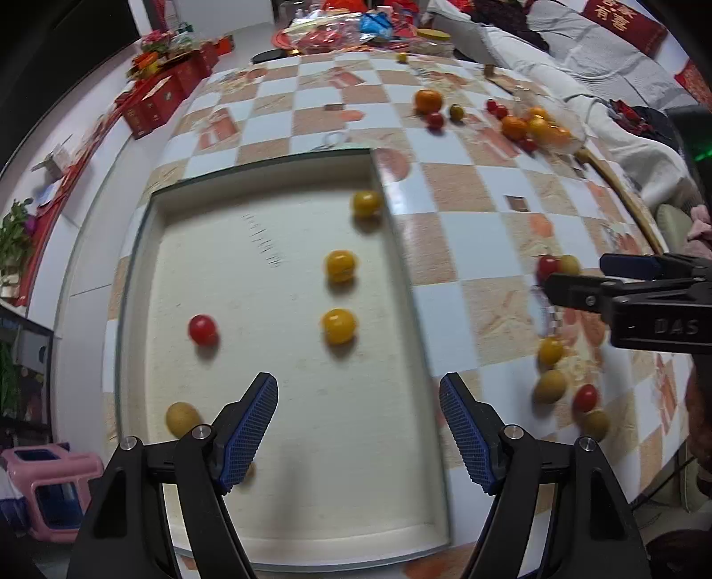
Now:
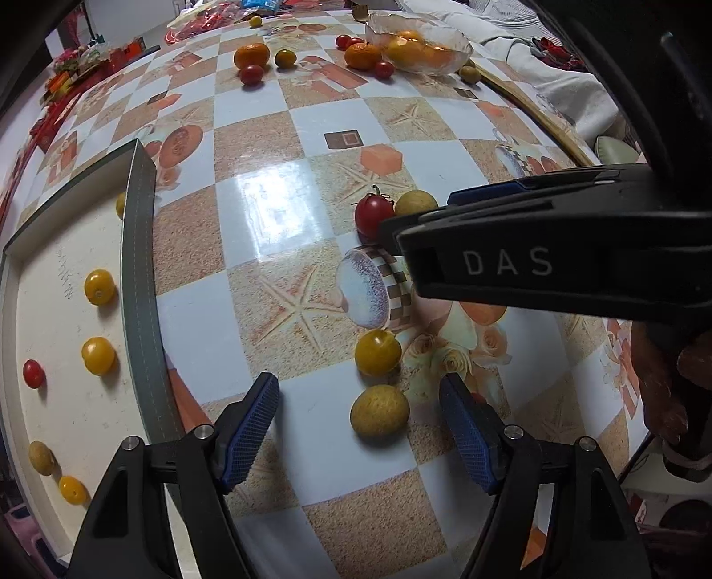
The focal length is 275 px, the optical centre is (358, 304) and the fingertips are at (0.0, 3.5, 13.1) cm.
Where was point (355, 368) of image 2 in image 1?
[535, 360]
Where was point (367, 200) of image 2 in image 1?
[544, 257]
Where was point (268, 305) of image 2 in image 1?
[489, 312]
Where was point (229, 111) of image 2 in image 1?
[425, 149]
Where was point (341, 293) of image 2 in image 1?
[528, 313]
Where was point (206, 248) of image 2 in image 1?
[440, 261]
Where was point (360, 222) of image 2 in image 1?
[539, 270]
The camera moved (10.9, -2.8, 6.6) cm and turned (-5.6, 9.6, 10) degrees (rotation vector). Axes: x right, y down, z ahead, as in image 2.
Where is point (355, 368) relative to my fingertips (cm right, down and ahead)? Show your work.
In image 1: (535, 360)
Lens distortion: too large to triangulate
Depth ≈ 13.3 cm
Right of the camera = (x - centre x) × depth / focal length = (355 - 358) × 13.3 / 275 = -0.1 cm
Down from the camera = (y - centre y) × depth / focal length = (368 - 304) × 13.3 / 275 = 3.1 cm
Offset = (right, down, depth) - fingertips = (-0.1, 3.1, 13.3) - (0.0, 3.5, 13.1) = (-0.1, -0.4, 0.2) cm
Would the fingertips close on that exact spot? yes
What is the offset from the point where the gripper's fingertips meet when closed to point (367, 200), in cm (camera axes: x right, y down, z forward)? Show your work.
In image 1: (544, 257)
Lens distortion: too large to triangulate
Depth ≈ 13.9 cm
Right of the camera ≈ 0.5 cm
Down from the camera ≈ -5.5 cm
Offset = (right, down, depth) - fingertips = (0.5, -5.5, 13.9) - (0.0, 3.5, 13.1) = (0.5, -9.0, 0.8) cm
Would the fingertips close on that exact spot? no
